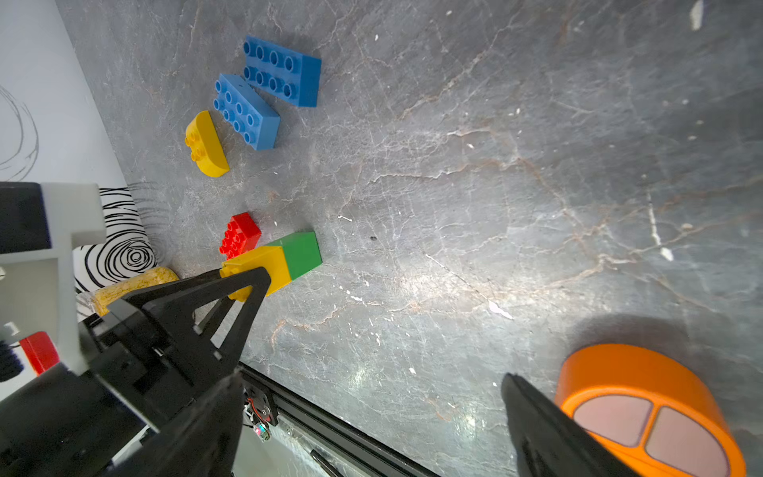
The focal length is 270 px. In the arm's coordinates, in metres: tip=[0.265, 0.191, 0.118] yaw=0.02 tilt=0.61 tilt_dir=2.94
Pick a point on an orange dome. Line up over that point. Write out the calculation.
Orange dome: pixel (644, 383)
Spot straight below the gripper: (468, 270)
Gap right in the picture ≈ 0.090 m
Gap up in the picture ≈ -0.020 m
Picture right, in the arm's axes = (cos(yaw), sin(yaw)) = (cos(0.02), sin(0.02)) = (1.000, 0.020)
Picture up, in the arm's axes = (-sin(yaw), cos(yaw)) = (-0.020, 1.000)
Move = gap right × picture right + gap up × picture up = 0.090 × (1.000, 0.020) + (-0.020) × (-0.020, 1.000) = (0.090, -0.018) m
Target = tip + move = (0.265, 0.191) + (0.090, -0.018) = (0.355, 0.173) m
Length of the move = √(0.090² + (-0.018)²) = 0.092 m
Lined up before moving (within 0.02 m)? 0.092 ≥ 0.02, so no
